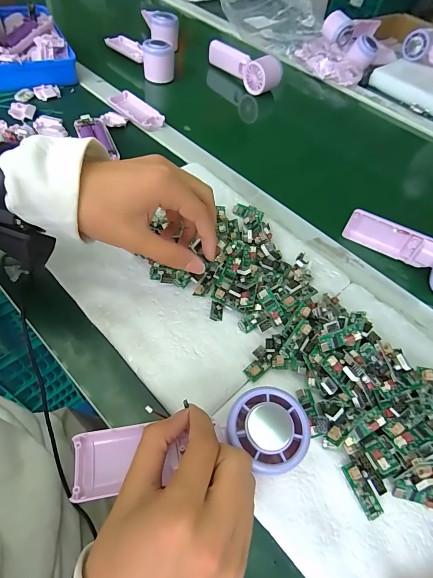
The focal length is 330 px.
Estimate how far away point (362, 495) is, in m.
0.252
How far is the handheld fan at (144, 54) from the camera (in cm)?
63.8
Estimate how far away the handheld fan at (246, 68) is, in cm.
65.2
